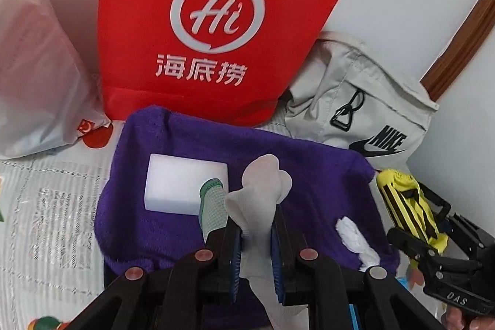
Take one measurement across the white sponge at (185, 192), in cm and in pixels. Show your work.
True span ≈ 5.5 cm
Opposite edges: (183, 214), (190, 158)
Span in pixels = sqrt((190 - 183)^2 + (214 - 158)^2) = 56 px
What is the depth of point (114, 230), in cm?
15.3
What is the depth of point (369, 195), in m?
0.304
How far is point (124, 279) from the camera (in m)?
0.062
